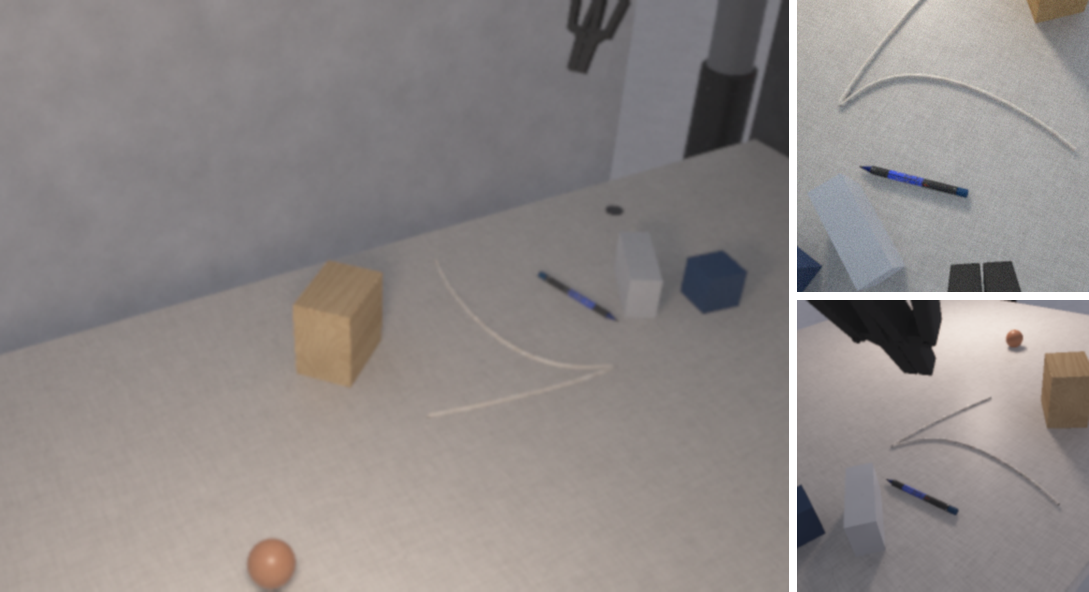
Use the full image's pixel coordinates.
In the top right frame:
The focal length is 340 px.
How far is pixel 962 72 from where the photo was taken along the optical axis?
0.393 metres

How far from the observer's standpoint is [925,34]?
1.358ft

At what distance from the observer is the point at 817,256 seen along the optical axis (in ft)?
1.142

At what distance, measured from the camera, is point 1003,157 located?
357 millimetres

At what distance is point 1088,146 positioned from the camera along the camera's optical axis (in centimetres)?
34.9

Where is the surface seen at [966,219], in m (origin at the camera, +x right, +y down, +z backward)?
(0.025, 0.075, -0.341)

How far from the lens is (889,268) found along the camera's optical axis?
0.944 feet

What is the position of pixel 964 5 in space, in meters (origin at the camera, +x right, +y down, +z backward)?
(0.027, -0.168, -0.421)

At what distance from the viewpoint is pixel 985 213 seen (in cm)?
34.1

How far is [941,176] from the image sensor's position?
0.358 meters

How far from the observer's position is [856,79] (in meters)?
0.402
